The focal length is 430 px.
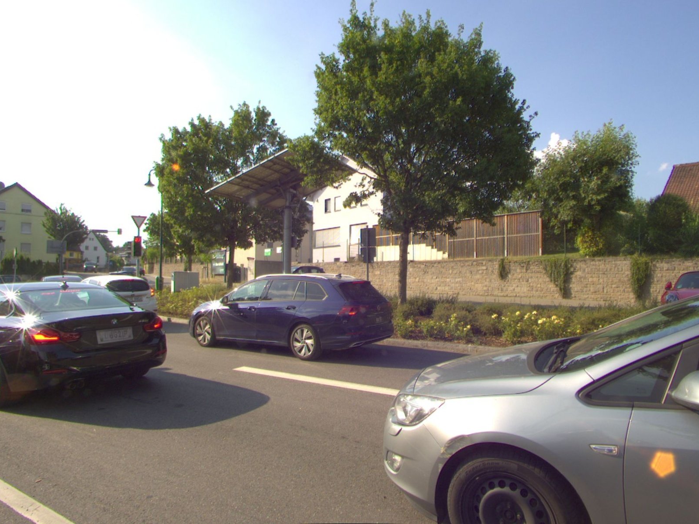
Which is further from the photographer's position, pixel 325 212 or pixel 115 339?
pixel 325 212

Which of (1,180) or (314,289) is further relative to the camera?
(1,180)

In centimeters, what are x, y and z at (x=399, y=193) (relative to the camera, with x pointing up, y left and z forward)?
(161, -123, 1058)

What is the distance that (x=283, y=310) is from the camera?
761cm

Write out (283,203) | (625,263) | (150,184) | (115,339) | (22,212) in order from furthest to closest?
(22,212), (150,184), (625,263), (283,203), (115,339)

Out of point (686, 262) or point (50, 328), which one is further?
point (686, 262)

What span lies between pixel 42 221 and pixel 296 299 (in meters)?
68.5

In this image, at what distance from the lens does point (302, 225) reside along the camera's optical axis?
19914mm

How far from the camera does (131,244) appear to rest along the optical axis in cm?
2452

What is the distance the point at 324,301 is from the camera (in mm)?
7340

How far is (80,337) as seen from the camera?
16.0ft

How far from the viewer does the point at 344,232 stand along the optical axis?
4098 cm

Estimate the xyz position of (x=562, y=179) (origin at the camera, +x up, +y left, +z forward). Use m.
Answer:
(3.66, -9.79, 19.81)

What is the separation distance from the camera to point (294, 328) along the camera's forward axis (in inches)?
303

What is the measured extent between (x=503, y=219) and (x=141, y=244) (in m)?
21.3

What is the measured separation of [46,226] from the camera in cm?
6127

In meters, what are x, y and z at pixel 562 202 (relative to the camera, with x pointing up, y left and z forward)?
(2.85, -10.62, 21.44)

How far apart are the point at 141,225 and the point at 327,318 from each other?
21313 millimetres

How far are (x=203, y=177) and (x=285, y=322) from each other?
40.6 feet

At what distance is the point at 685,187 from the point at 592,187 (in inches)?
889

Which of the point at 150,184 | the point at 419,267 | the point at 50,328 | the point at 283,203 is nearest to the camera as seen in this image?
the point at 50,328

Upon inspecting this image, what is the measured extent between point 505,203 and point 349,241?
29.8m

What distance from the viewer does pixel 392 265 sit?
29.7 metres
